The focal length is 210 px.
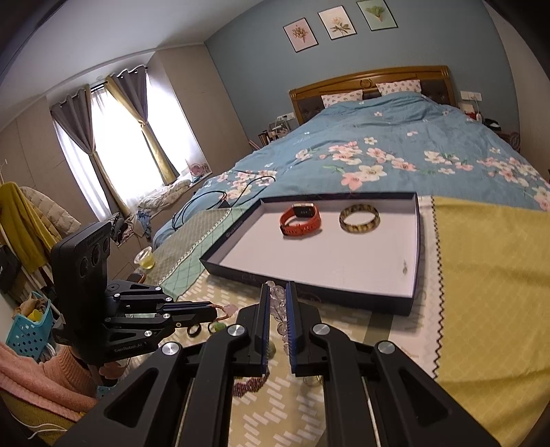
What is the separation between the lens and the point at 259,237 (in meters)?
0.369

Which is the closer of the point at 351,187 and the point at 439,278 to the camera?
the point at 439,278

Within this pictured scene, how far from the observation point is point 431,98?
1.208m

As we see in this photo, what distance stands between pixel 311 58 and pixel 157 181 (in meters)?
2.369

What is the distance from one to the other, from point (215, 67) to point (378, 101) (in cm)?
234.9

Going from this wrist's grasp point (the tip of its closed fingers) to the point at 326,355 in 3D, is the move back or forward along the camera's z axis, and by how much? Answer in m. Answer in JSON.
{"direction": "back", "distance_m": 0.059}

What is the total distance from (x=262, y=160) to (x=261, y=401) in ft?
4.177

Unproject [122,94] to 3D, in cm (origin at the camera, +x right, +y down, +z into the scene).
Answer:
(-185.2, -172.8, 156.6)

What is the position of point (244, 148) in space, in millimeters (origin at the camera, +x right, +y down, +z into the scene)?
(-466, -1319, 2887)

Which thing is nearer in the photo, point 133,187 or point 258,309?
point 258,309

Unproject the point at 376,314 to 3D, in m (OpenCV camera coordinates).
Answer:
(0.098, 0.075, 0.181)

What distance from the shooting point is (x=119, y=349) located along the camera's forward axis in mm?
112

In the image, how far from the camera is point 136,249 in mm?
1818

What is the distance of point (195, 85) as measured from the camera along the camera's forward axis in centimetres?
207.1

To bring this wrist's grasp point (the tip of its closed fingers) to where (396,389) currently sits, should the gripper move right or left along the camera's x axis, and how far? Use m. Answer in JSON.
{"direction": "right", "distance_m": 0.037}

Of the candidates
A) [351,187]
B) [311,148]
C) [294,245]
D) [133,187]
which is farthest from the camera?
[133,187]

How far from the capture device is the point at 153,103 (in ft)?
6.483

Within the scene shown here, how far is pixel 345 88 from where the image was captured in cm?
168.2

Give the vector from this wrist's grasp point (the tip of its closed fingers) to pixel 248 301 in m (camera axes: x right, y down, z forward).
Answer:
(-0.037, 0.044, 0.131)

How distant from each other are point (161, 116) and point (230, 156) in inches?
45.19

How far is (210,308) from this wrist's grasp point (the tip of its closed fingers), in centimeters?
9.5

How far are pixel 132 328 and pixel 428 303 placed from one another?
0.911 ft

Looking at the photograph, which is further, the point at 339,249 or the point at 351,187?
the point at 351,187

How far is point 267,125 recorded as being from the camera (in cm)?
260.0

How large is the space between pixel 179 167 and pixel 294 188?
8.020ft

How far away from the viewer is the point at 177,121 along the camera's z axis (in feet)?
7.154

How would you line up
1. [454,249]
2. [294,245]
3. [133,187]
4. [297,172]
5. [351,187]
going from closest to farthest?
[454,249]
[294,245]
[351,187]
[297,172]
[133,187]
